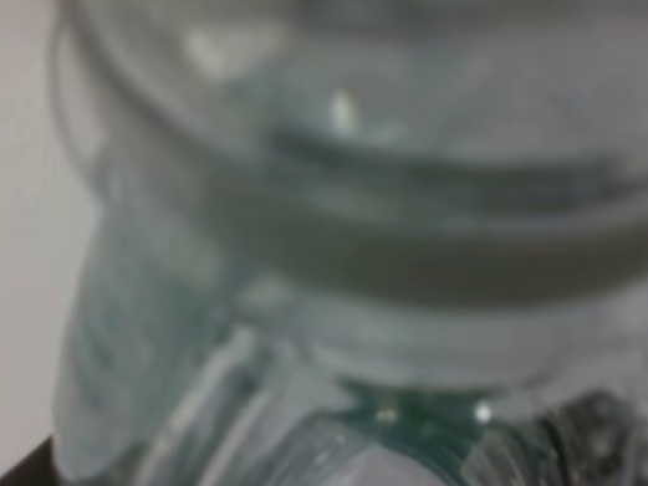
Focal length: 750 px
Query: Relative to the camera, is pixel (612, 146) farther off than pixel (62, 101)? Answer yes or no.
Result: yes
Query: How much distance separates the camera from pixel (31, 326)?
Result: 26.5 cm
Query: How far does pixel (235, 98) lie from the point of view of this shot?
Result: 24.3 cm
